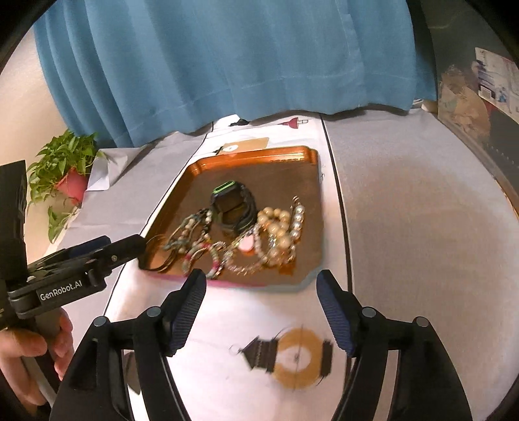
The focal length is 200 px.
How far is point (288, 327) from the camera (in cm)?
15.9
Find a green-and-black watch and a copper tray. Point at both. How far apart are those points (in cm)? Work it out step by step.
Green-and-black watch: pixel (232, 207), depth ≈ 25.4 cm
Copper tray: pixel (253, 154), depth ≈ 36.0 cm
Offset across the image ≈ 10.8 cm
Depth offset = 36.0 − 25.4 = 10.6 cm
Straight-line distance = √(offset across the image² + depth offset²) = √(10.8² + 10.6²) = 15.1 cm
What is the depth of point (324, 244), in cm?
20.9
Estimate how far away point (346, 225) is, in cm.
21.6
